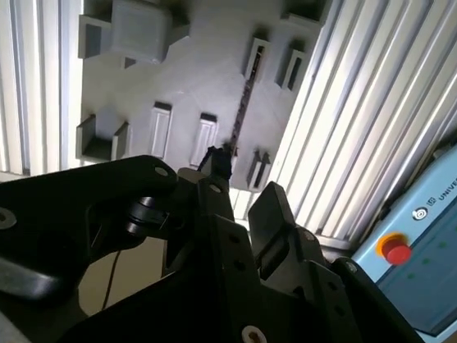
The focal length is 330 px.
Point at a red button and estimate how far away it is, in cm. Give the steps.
Position in the image: (395, 249)
Opposite edges: (387, 241), (405, 262)
Size in the image = sqrt((405 - 387)^2 + (262 - 241)^2) = 28 px
Real size ≈ 3.1 cm
Distance from the camera = focal length * real size / size in the image = 330 * 3.1 / 28 = 36.5 cm
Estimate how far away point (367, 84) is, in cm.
32.9
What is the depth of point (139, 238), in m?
0.098
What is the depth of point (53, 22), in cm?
29.1
